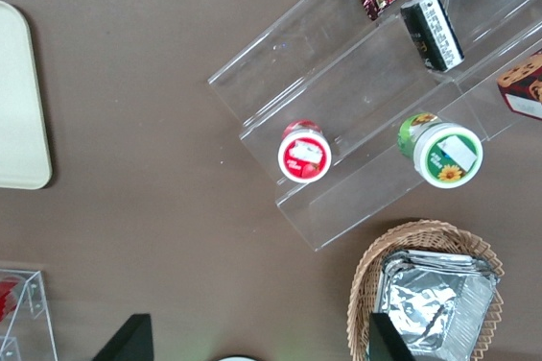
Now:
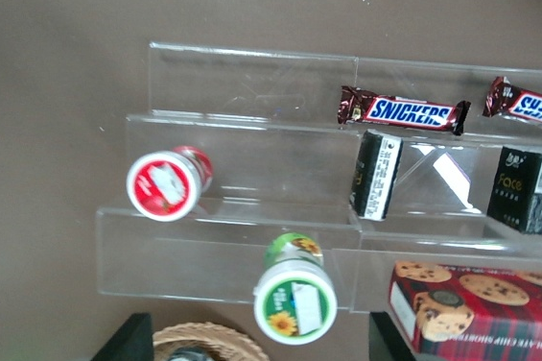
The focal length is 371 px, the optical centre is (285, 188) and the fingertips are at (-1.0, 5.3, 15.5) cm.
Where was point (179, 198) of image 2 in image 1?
[320, 155]
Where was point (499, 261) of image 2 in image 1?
out of view
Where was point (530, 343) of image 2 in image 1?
out of view
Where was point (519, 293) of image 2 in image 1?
out of view
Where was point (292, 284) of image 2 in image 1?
[437, 145]
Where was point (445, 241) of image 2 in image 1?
[525, 34]
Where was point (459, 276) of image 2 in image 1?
out of view
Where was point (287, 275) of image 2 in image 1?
[429, 143]
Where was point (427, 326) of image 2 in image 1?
out of view
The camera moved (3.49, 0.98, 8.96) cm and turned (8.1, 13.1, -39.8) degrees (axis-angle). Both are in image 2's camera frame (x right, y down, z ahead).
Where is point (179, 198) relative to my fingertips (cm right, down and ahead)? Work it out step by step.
Match in image 1: (320, 155)
Lens distortion: small
Without the rotation = (320, 155) rotated by (-8.1, -13.1, 39.8) degrees = (237, 205)
Shift in x = 237 − 179 = 58 px
Pixels from centre = 237 − 285 = -48 px
Depth = (focal length × move right − pixels from centre × move ahead) ÷ shift = (371 × 3.49 − (-48) × 8.96) ÷ 58 = (1294.79 − (-430.08)) ÷ 58 = 1724.87 ÷ 58 = 29.7 cm
Right of the camera = (x − centre x) × depth ÷ focal length = (179 − 285) × 29.7 ÷ 371 = -8.5 cm
Down from the camera = (y − centre y) × depth ÷ focal length = (198 − 188) × 29.7 ÷ 371 = 0.8 cm
From the fingertips = (right, down, depth) − fingertips = (-8.5, 0.8, 29.7) − (-1.0, 5.3, 15.5) = (-7.5, -4.5, 14.2) cm
Would closing now pinch that exact spot? no
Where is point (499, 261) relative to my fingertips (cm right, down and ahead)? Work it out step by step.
Match in image 1: out of view, so can't triangulate
Depth by eye ≈ 33.2 cm
Right of the camera ≈ 19.3 cm
Down from the camera ≈ 6.6 cm
From the fingertips = (right, down, depth) − fingertips = (19.3, 6.6, 33.2) − (-1.0, 5.3, 15.5) = (20.3, 1.3, 17.7) cm
Would closing now pinch that exact spot? no
